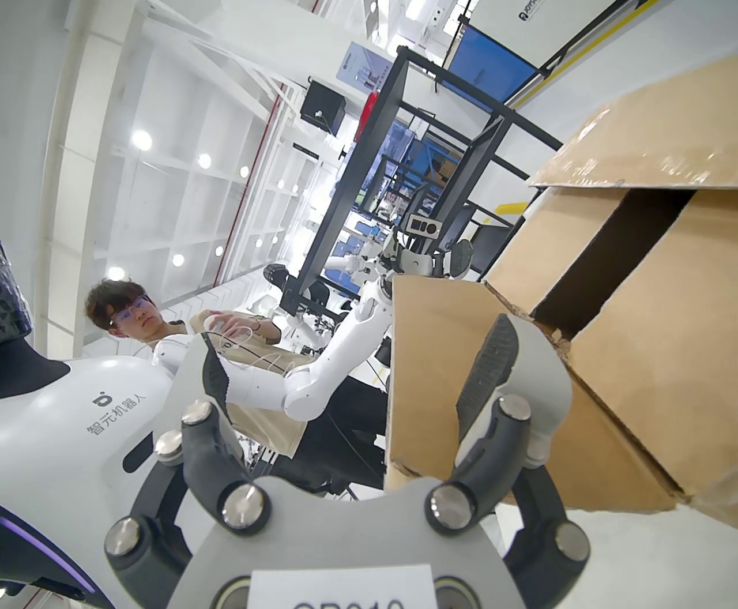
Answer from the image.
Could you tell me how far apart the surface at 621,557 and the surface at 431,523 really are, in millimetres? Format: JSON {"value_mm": 316}
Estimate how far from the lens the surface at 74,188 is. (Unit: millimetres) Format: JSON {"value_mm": 3030}
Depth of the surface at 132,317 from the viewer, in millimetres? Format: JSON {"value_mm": 1041}
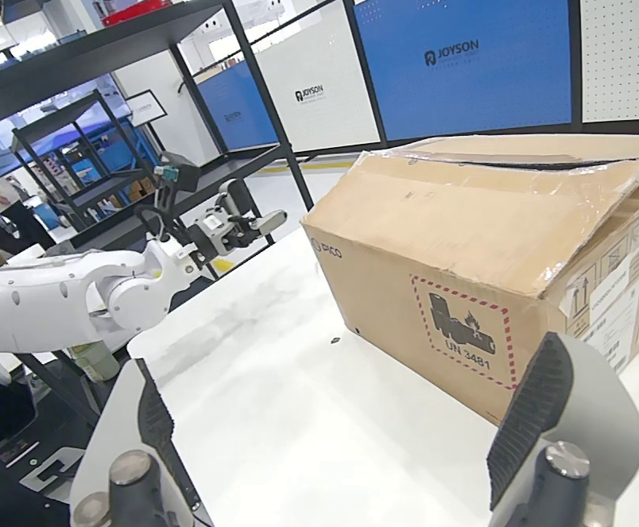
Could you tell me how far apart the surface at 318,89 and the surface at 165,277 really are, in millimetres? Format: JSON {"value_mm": 3153}
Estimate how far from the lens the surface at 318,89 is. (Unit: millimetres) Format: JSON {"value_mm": 3364}
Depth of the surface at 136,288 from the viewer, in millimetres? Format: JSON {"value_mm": 518}
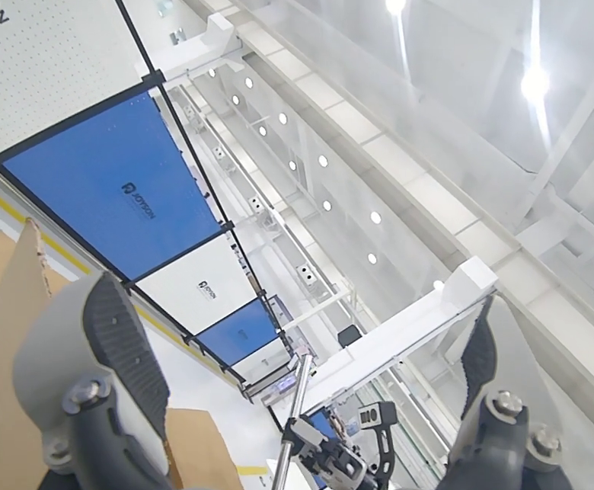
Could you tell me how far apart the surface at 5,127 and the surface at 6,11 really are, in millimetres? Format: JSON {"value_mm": 590}
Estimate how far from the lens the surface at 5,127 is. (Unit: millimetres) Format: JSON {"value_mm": 2001}
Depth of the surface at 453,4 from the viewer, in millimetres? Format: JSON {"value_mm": 7469}
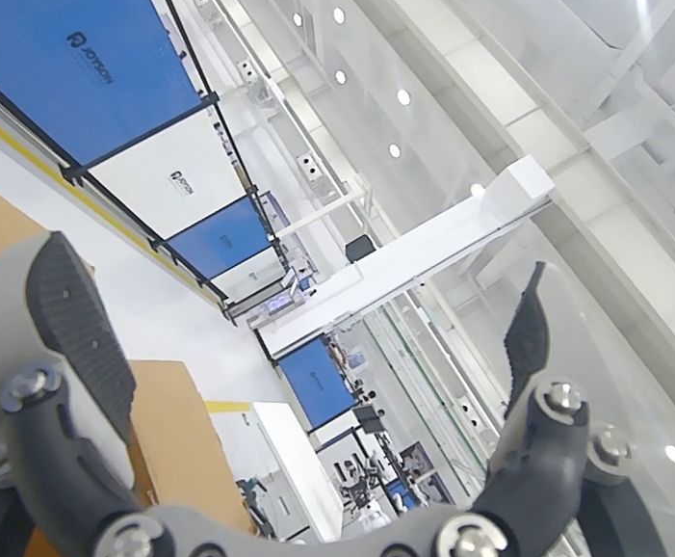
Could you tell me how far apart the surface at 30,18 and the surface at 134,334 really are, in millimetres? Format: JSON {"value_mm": 1850}
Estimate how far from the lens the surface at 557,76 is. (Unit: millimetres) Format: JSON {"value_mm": 7815}
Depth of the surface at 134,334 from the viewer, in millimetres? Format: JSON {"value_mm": 2876}
